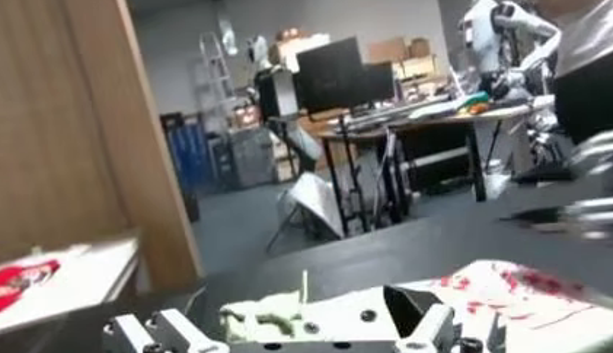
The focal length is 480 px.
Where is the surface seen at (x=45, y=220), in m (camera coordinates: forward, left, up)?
(1.387, 0.784, -0.133)

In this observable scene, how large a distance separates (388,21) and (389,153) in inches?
226.68

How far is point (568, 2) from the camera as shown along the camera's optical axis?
1082 mm

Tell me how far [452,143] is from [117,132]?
10.940 feet

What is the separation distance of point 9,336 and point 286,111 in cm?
268.4

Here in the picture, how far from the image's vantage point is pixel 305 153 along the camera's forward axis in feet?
13.504

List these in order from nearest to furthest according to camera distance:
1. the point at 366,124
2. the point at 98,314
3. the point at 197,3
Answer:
1. the point at 98,314
2. the point at 366,124
3. the point at 197,3

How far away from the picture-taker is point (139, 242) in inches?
44.71

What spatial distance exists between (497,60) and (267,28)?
17.353 ft

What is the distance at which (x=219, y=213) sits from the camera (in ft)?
17.788

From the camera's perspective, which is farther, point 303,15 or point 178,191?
point 303,15

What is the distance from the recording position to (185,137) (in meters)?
7.790

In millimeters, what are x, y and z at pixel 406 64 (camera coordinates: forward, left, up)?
(7500, -1533, 1713)

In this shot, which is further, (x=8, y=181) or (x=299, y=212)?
(x=299, y=212)

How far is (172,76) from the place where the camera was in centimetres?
760.1

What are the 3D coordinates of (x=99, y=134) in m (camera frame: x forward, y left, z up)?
(1.426, 0.632, 0.126)

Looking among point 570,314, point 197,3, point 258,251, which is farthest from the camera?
point 197,3

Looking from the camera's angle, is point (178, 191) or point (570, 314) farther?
point (178, 191)

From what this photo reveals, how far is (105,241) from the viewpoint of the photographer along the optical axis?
1136 millimetres

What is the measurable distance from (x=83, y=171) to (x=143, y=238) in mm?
313

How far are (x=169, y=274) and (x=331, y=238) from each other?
2360 mm

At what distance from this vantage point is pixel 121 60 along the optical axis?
107.1 centimetres

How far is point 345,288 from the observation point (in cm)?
54.4
